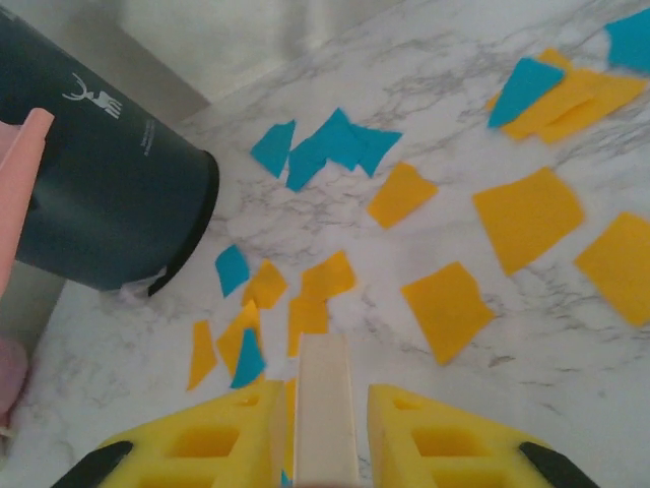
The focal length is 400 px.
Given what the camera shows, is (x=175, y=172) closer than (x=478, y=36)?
No

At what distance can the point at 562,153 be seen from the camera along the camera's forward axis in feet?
0.846

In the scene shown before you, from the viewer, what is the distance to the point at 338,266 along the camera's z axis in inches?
12.96

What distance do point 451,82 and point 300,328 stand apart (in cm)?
24.6

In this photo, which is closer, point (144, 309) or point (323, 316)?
point (323, 316)

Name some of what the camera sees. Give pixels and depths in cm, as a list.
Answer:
- bin [103,203]: 39.6 cm

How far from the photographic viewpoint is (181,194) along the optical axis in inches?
18.02

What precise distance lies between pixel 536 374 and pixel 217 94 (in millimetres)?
569

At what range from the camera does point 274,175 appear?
1.444 ft

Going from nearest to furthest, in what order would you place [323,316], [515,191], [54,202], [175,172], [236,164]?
[515,191] < [323,316] < [54,202] < [175,172] < [236,164]

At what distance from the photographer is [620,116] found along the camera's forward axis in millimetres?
246

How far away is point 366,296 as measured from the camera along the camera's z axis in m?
0.300

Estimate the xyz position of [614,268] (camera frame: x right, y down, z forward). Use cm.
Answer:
(15.6, 1.2, 21.3)

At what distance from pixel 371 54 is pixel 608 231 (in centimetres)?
31.0

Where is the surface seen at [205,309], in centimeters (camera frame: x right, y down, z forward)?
(-12.2, 6.4, 40.9)

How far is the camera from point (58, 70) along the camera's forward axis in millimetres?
373

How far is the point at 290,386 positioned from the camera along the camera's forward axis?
0.995ft

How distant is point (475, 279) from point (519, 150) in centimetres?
9.8
